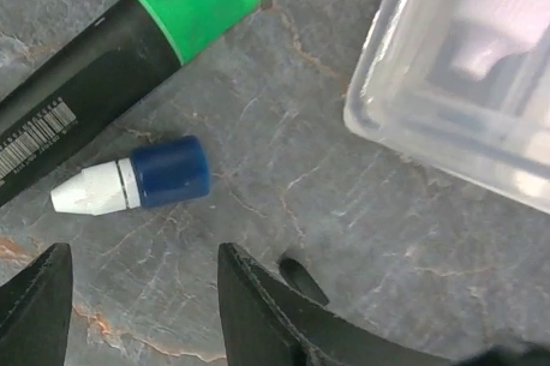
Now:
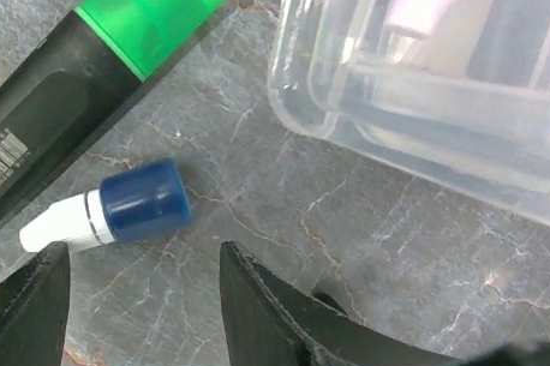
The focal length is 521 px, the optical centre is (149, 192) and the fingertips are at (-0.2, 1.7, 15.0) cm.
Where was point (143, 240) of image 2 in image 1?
[155, 207]
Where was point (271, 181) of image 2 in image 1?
[263, 162]
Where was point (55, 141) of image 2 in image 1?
[102, 112]
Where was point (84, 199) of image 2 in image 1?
[117, 167]
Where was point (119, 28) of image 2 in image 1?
[172, 16]
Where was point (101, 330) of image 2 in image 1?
[104, 285]
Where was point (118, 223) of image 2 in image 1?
[148, 190]
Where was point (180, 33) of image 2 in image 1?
[220, 26]
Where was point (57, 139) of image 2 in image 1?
[103, 111]
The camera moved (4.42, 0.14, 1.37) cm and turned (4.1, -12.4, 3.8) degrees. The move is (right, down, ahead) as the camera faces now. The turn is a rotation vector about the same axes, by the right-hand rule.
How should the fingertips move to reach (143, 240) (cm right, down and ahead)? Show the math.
Same point in image 1: (155, 207)
Lens distortion: small
Without the rotation = (155, 207) rotated by (-4.1, 12.4, -3.8) degrees = (272, 241)
Parallax in x = 272 - 143 = 129 px
Pixels from centre = 272 - 149 = 123 px
Depth = (focal length * move right - pixels from centre * move ahead) / parallax = (521 * 4.42 - 123 * 1.37) / 129 = (2302.82 - 168.51) / 129 = 2134.31 / 129 = 16.5 cm
Right of the camera = (x - centre x) * depth / focal length = (143 - 149) * 16.5 / 521 = -0.2 cm
Down from the camera = (y - centre y) * depth / focal length = (240 - 192) * 16.5 / 521 = 1.5 cm
Offset = (right, down, depth) - fingertips = (-0.2, 1.5, 16.5) - (-0.2, 1.7, 15.0) = (0.0, -0.2, 1.5) cm
Between the fingers? maybe
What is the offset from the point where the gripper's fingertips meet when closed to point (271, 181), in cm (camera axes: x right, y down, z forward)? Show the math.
Same point in image 1: (263, 162)
Lens distortion: small
Without the rotation = (263, 162) rotated by (-4.1, 12.4, -3.8) degrees = (387, 187)
Parallax in x = 387 - 271 = 116 px
Pixels from centre = 387 - 149 = 238 px
Depth = (focal length * move right - pixels from centre * move ahead) / parallax = (521 * 4.42 - 238 * 1.37) / 116 = (2302.82 - 326.06) / 116 = 1976.76 / 116 = 17.0 cm
Right of the camera = (x - centre x) * depth / focal length = (271 - 149) * 17.0 / 521 = 4.0 cm
Down from the camera = (y - centre y) * depth / focal length = (181 - 192) * 17.0 / 521 = -0.4 cm
Offset = (right, down, depth) - fingertips = (4.0, -0.4, 17.0) - (-0.2, 1.7, 15.0) = (4.2, -2.1, 2.0) cm
Between the fingers? no
